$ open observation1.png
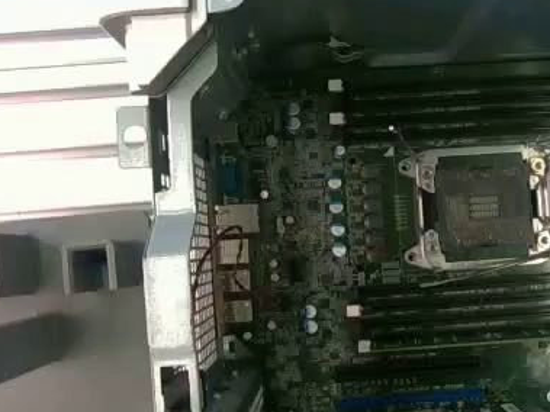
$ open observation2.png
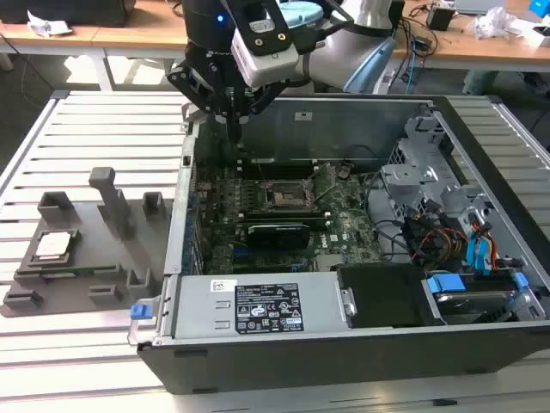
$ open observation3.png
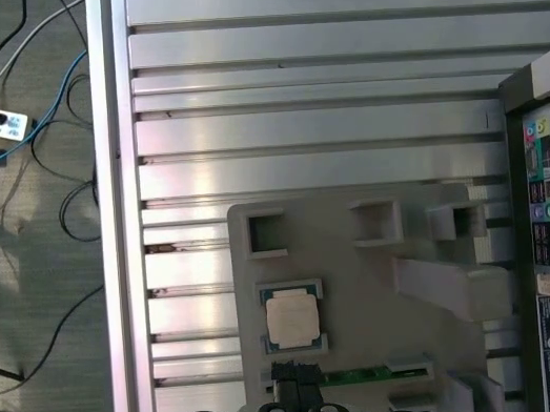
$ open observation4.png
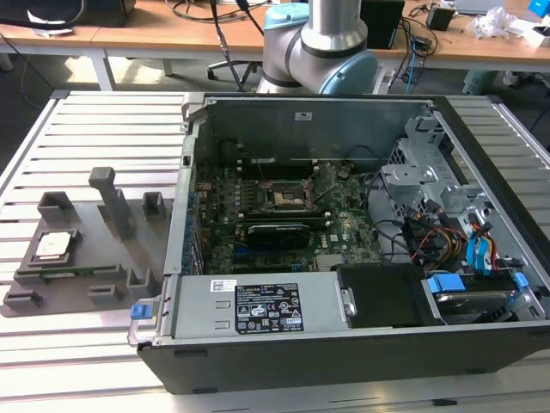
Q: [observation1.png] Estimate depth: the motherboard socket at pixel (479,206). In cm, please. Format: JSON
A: {"estimate_cm": 34.6}
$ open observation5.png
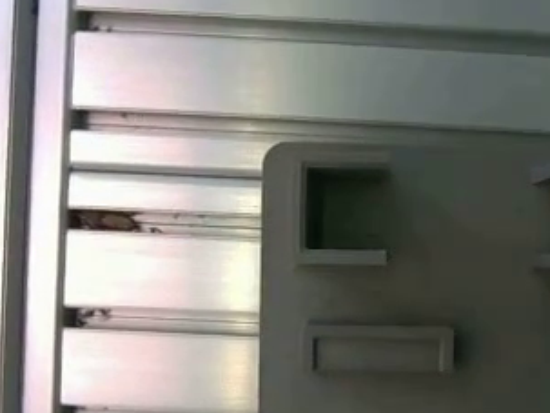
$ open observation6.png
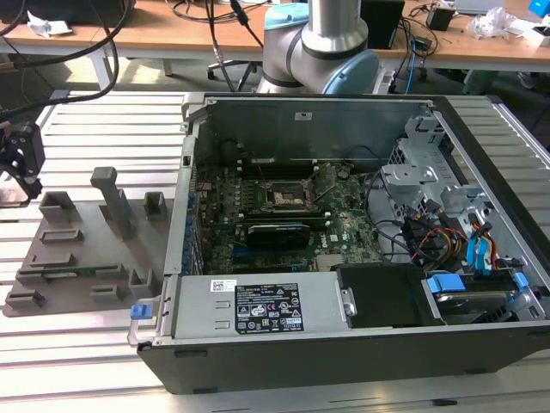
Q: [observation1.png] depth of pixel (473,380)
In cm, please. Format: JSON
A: {"estimate_cm": 34.1}
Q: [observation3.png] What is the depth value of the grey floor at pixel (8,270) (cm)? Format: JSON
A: {"estimate_cm": 117.2}
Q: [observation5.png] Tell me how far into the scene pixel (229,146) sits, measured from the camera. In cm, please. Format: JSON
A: {"estimate_cm": 29.6}
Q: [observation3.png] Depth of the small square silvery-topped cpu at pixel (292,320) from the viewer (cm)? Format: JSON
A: {"estimate_cm": 34.6}
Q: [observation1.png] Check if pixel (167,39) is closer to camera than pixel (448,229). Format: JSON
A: {"estimate": true}
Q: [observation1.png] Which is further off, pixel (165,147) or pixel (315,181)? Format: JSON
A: {"estimate": "pixel (315,181)"}
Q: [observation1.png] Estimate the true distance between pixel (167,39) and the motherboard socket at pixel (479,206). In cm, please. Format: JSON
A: {"estimate_cm": 21.8}
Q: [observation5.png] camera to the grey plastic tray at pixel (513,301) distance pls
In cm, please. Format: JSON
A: {"estimate_cm": 27.5}
